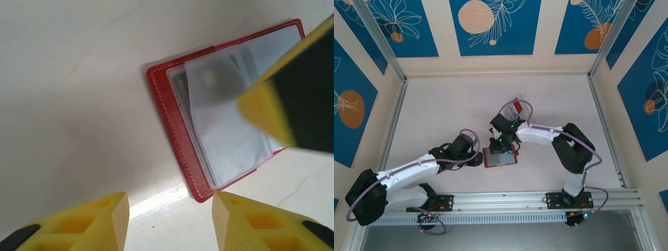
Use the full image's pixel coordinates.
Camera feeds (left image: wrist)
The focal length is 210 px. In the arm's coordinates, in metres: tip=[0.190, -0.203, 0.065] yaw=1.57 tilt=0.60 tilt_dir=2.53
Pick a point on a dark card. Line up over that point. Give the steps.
Dark card: at (181, 86)
Going straight down, the gripper lands at: (143, 178)
Offset right in the picture ≈ 0.029 m
Offset up in the picture ≈ 0.066 m
Picture right, in the arm's axes = (cos(yaw), sin(yaw)) = (cos(1.57), sin(1.57)) = (0.001, 1.000)
Picture up, in the arm's axes = (-sin(yaw), cos(yaw)) = (-1.000, 0.001)
Move = offset right × picture right + offset up × picture up = 0.029 × (0.001, 1.000) + 0.066 × (-1.000, 0.001) = (-0.066, 0.029) m
Goal = tip + move = (0.190, -0.203) + (-0.066, 0.029) = (0.124, -0.174) m
Distance to move = √((-0.066)² + 0.029²) = 0.072 m
Lined up before the move (within 0.02 m)? 0.072 ≥ 0.02, so no
